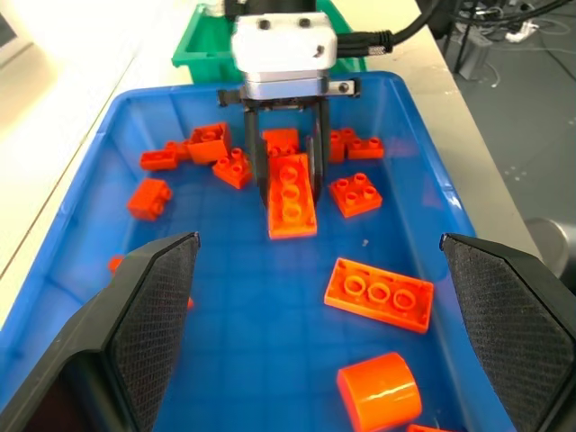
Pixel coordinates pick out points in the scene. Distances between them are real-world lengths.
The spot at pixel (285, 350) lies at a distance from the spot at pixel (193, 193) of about 14.4 cm.
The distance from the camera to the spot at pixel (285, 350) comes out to 20.2 cm.
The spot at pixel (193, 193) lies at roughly 28.1 cm from the camera.
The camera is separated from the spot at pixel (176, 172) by 29.8 cm.
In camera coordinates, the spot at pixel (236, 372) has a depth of 19.6 cm.
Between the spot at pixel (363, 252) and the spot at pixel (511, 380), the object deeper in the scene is the spot at pixel (363, 252).
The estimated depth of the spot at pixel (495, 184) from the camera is 26.9 cm.
